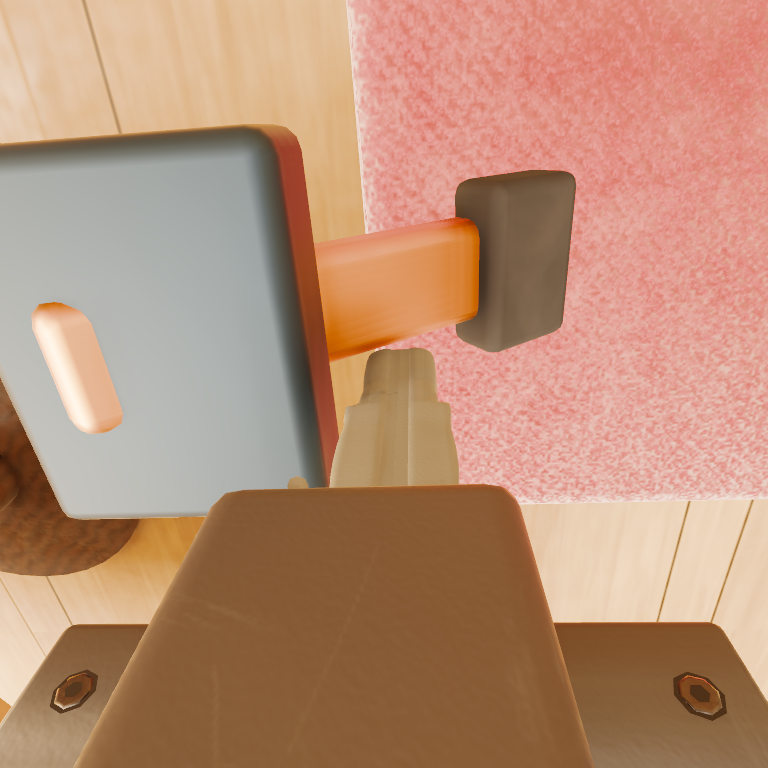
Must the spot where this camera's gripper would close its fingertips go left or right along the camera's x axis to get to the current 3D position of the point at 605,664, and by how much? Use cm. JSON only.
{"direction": "right", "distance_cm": 1.8}

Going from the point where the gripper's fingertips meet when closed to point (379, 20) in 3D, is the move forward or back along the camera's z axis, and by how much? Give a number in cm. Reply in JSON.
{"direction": "forward", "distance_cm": 12.8}

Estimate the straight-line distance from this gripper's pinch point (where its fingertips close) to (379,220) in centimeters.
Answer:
21.3

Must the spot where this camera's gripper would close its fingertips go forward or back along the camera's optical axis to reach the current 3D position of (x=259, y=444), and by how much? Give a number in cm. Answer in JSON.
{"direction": "back", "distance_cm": 4.0}

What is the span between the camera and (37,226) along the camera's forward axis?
4.16 inches

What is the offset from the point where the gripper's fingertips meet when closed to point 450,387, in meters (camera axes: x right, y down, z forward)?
(0.048, 0.007, 0.236)

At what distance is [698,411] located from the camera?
1.325ft

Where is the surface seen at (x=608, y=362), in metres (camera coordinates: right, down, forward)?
(0.174, -0.017, 0.388)

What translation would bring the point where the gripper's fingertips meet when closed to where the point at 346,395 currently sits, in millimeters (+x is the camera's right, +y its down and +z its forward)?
(-82, 27, 839)

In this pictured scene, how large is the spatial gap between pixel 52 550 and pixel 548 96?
4.531ft

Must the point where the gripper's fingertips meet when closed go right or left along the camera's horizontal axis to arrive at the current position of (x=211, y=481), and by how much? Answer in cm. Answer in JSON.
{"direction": "left", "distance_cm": 5.3}

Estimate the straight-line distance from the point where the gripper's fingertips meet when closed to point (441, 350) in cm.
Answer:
22.6

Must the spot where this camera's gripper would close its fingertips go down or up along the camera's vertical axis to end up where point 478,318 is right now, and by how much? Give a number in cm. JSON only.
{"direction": "up", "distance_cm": 1.9}

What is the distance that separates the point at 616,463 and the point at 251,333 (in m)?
0.400

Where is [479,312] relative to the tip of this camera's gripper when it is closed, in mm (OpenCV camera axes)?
(28, -21, 11)

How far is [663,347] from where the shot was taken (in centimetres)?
38.0

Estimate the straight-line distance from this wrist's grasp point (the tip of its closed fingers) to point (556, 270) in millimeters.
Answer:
70

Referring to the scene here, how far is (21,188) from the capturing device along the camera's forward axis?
0.336 ft

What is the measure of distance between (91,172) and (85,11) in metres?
0.894

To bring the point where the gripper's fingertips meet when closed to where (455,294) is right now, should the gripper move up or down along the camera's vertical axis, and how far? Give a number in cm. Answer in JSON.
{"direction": "up", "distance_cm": 2.6}
